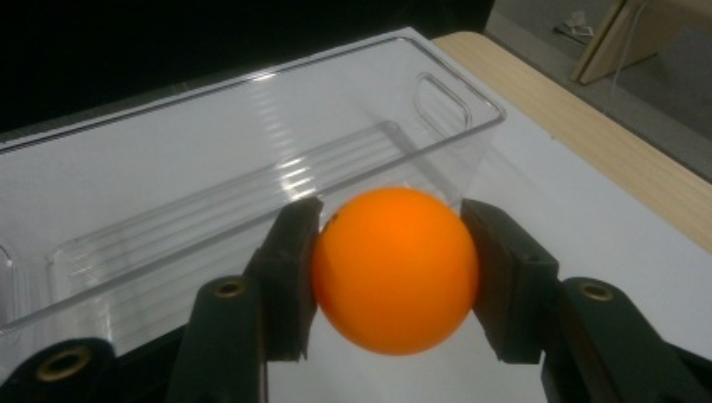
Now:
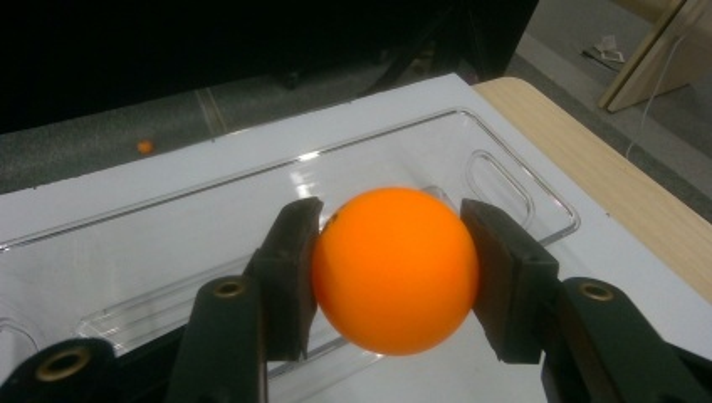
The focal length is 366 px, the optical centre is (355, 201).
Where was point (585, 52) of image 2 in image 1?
[556, 29]
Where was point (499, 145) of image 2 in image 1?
[437, 63]
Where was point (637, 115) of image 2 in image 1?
[608, 85]
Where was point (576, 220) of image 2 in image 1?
[503, 114]
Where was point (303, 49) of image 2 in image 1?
[277, 38]
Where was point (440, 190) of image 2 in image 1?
[394, 124]
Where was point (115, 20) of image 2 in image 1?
[84, 16]
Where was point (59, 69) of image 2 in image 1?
[30, 69]
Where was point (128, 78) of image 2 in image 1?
[103, 75]
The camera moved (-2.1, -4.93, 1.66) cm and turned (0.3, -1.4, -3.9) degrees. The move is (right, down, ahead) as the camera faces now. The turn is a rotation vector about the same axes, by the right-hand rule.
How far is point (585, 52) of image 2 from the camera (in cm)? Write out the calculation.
In image 1: (556, 29)
Lens distortion: small
Without the rotation = (556, 29) rotated by (-0.3, 1.4, 3.9) degrees = (579, 43)
Disparity in y = 43 − 52 = -9 px, too small to triangulate
Estimated depth ≈ 168.5 cm
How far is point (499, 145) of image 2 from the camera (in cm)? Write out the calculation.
In image 1: (437, 63)
Lens distortion: small
Without the rotation = (437, 63) rotated by (-0.3, 1.4, 3.9) degrees = (455, 71)
Disparity in y = 71 − 145 = -74 px
Pixels from centre = 71 − 201 = -130 px
Depth = (focal length × move down − pixels from centre × move ahead) ÷ disparity = (366 × (-4.93) − (-130) × 1.66) ÷ (-74) = (-1804.38 − (-215.8)) ÷ (-74) = -1588.58 ÷ (-74) = 21.5 cm
